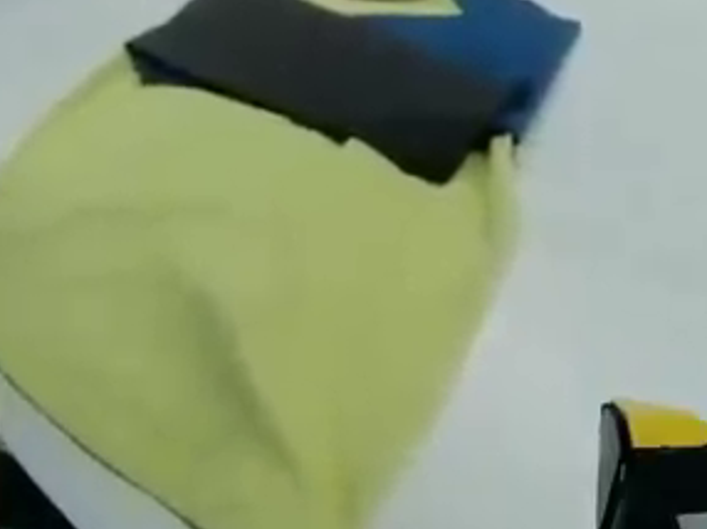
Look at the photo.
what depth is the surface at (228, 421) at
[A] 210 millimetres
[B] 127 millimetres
A
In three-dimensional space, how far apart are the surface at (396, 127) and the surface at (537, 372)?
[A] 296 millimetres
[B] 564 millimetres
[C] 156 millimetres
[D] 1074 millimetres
C
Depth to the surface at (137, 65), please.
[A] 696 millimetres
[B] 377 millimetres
B
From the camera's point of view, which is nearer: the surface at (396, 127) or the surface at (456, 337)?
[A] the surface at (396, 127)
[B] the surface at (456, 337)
B
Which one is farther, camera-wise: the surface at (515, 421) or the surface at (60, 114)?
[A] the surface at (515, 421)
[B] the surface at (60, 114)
B
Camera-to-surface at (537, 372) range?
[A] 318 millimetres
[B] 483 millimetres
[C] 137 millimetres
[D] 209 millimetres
D
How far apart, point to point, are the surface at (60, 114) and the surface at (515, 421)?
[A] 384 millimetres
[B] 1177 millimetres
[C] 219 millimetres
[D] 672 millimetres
A
